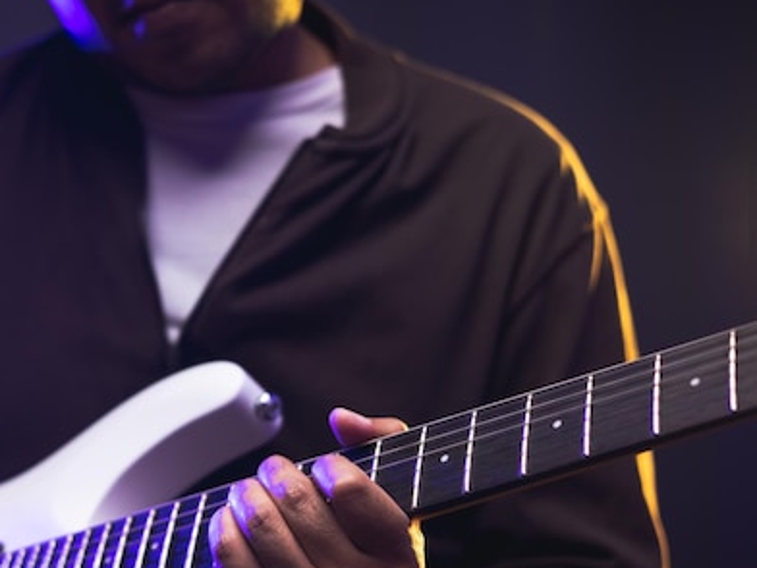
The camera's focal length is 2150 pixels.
In camera coordinates, the white t-shirt at pixel [219, 172] has a depth of 1.22 m.
